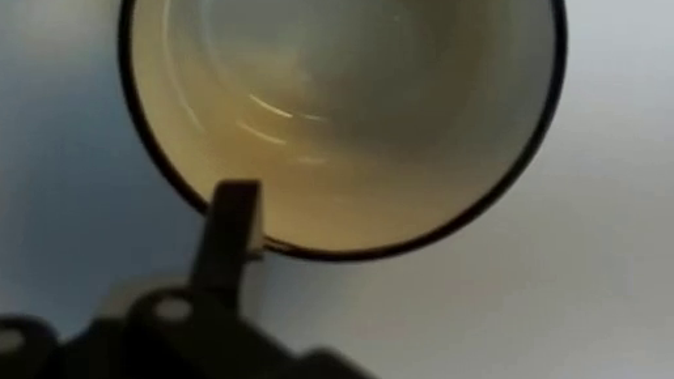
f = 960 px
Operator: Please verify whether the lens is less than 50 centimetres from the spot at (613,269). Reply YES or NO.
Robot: YES
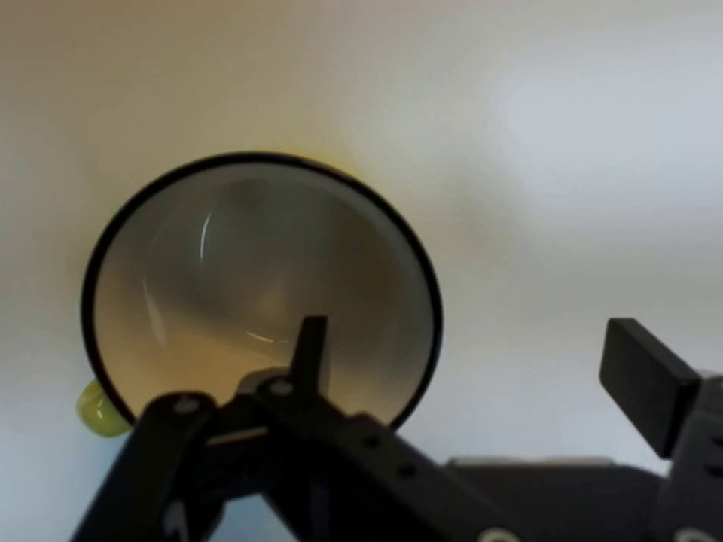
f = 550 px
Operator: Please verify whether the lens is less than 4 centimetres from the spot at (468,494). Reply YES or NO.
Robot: NO
